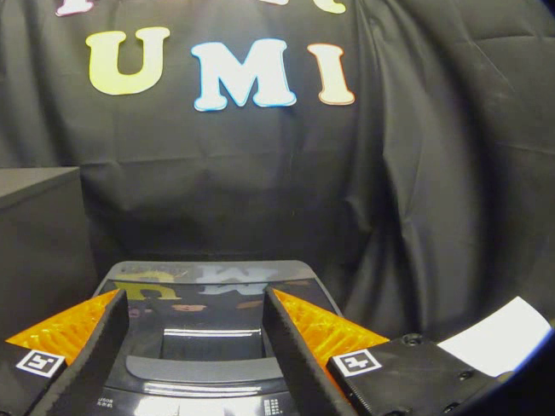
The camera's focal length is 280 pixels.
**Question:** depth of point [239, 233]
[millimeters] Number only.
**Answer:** 991

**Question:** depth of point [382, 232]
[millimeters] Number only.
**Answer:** 1113

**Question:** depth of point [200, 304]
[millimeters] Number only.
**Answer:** 404

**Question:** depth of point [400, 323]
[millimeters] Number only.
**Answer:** 906

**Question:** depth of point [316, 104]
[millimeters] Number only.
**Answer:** 979

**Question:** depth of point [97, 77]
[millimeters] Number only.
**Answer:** 733

